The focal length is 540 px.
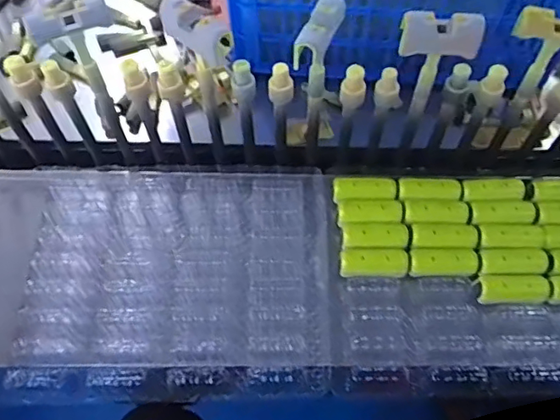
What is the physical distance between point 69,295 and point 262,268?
0.222 metres

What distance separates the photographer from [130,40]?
2.703 feet

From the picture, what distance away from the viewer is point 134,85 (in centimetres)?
58.7

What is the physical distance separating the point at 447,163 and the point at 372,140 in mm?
113

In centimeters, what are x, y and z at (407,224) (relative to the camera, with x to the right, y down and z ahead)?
(15.5, 1.8, 65.0)

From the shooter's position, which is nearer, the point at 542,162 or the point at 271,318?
the point at 271,318

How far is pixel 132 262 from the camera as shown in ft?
2.157

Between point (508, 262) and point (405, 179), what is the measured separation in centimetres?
16.0

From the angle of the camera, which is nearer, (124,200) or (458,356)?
(458,356)

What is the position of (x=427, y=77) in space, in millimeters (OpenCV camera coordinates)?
(156, -140, 565)

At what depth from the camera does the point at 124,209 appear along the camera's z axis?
687mm

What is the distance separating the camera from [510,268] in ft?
2.016

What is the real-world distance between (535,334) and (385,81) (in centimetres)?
32.8

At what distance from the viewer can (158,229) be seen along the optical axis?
67.7cm

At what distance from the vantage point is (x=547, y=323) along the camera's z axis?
0.605 m

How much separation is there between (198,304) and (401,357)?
0.784ft

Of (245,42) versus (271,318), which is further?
(245,42)

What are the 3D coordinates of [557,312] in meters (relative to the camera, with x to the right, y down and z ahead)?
(0.320, 0.119, 0.609)

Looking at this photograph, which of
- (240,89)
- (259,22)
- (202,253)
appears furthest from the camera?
(259,22)

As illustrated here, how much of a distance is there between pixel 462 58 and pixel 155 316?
43.2cm

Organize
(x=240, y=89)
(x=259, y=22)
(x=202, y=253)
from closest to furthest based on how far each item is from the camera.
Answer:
(x=240, y=89), (x=202, y=253), (x=259, y=22)

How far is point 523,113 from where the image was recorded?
0.762m

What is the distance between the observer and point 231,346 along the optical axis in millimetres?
605
